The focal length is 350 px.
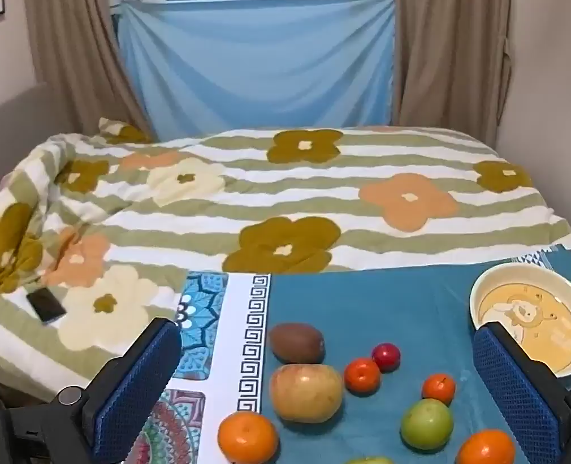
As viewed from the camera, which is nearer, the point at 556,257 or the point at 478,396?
the point at 478,396

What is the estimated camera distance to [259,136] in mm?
1319

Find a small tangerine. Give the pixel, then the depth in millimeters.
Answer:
(362, 375), 336 millimeters

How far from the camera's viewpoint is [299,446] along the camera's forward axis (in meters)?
0.305

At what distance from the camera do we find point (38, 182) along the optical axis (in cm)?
85.1

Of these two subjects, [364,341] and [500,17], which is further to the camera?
[500,17]

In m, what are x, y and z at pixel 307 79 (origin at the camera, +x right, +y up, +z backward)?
(0.083, 0.669, -1.434)

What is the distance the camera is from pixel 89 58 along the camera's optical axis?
4.325ft

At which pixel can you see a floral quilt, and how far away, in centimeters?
[274, 193], 103.6 centimeters

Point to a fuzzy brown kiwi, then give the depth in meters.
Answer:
[296, 342], 0.374 meters

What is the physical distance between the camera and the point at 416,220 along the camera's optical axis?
0.870 m

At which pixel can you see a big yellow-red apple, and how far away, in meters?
(307, 393), 0.292 meters

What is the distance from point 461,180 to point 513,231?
0.285 metres

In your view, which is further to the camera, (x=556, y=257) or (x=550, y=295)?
(x=556, y=257)

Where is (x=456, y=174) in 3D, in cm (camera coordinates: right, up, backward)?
(55.7, 19.0, -103.5)

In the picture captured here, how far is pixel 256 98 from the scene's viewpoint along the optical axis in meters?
1.505

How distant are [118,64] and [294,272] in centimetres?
131.9

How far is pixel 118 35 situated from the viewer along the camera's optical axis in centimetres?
135.0

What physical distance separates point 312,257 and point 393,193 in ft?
1.147

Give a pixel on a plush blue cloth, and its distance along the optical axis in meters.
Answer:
[387, 317], 0.429 meters

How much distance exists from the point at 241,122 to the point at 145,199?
70.2 centimetres

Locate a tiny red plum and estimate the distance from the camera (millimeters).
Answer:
[387,357], 357 millimeters

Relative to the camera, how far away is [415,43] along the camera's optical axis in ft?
4.032
